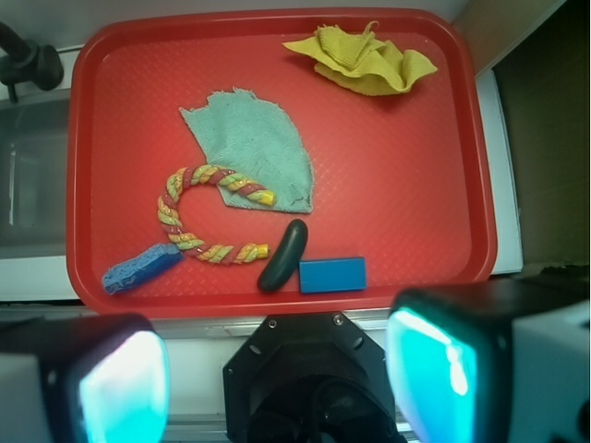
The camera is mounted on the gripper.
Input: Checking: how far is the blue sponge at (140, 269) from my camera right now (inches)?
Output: 10.9
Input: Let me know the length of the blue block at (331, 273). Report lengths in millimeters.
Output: 62
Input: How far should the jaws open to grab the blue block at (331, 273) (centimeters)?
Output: 3.0
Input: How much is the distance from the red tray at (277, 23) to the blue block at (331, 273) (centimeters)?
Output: 26.4
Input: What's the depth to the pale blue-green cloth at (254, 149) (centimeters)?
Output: 30.2
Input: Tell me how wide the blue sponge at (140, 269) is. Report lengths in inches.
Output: 1.0
